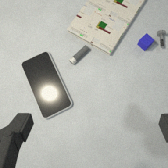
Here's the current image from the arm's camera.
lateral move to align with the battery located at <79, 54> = Left 3.8 centimetres.
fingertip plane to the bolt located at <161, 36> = 26.1 centimetres.
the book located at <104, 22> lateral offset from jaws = Right 1.8 centimetres.
